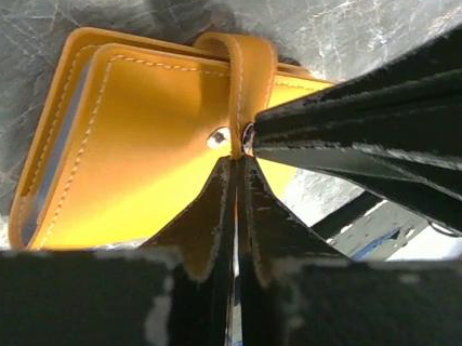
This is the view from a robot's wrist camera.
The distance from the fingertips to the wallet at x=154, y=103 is 36 millimetres.
